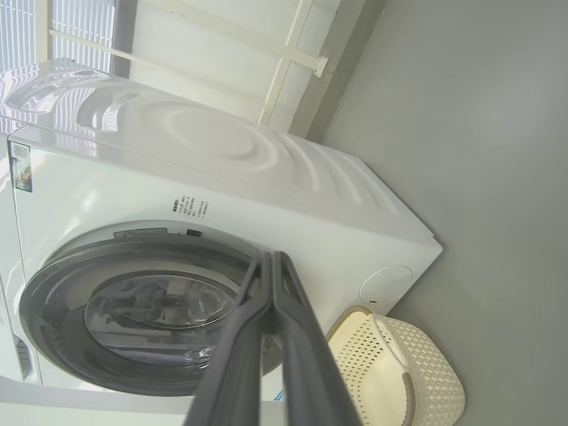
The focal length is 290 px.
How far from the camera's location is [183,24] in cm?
110.5

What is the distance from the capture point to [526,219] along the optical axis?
453mm

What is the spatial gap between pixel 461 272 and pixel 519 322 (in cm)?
12.2

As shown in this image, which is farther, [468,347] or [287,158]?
[287,158]

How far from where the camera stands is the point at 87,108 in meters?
0.484

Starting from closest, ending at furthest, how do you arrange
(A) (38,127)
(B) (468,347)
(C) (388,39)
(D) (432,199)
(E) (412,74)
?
(A) (38,127) → (B) (468,347) → (D) (432,199) → (E) (412,74) → (C) (388,39)

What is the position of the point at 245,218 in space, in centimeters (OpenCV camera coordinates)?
(-6.0, 0.7, 43.2)

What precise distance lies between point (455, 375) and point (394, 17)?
3.366ft

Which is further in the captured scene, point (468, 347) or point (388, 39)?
point (388, 39)

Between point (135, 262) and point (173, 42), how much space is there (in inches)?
40.98

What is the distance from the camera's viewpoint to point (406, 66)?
2.798 feet

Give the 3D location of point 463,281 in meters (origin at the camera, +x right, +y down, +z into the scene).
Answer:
(0.311, 0.119, 0.518)

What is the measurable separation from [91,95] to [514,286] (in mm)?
786

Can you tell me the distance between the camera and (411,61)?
33.06 inches

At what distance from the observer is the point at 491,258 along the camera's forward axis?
0.484m

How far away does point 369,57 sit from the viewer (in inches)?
42.46

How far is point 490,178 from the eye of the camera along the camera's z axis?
20.79 inches

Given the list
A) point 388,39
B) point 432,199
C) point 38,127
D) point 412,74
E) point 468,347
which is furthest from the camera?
point 388,39

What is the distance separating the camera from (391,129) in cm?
83.8

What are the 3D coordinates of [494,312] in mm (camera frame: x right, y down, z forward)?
(324, 153, 453)

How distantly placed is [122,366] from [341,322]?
0.458 meters

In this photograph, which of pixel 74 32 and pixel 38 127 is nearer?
pixel 38 127

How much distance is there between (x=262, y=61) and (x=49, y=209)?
1.051m
